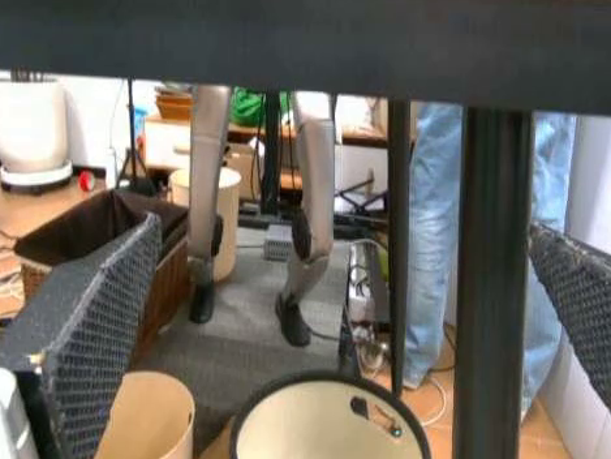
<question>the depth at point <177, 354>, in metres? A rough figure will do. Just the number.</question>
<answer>1.17</answer>
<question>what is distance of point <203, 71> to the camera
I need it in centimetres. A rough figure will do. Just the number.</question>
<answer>21</answer>
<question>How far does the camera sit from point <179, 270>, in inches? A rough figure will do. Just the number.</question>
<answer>52</answer>
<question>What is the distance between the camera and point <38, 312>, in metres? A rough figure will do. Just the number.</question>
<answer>0.08</answer>
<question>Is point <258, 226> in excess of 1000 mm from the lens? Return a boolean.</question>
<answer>true</answer>
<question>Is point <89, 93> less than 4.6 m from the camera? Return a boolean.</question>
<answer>true</answer>
